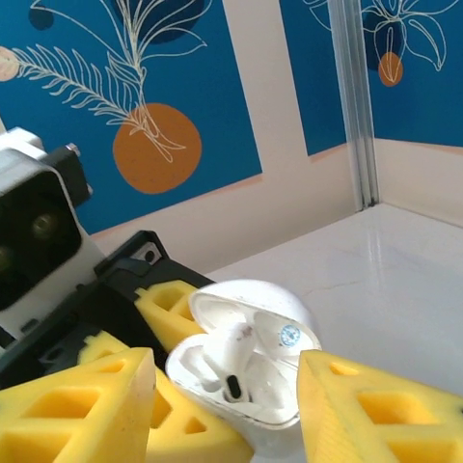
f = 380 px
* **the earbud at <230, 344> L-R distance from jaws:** 0.1 cm to the right.
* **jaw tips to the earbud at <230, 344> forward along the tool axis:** 1.3 cm.
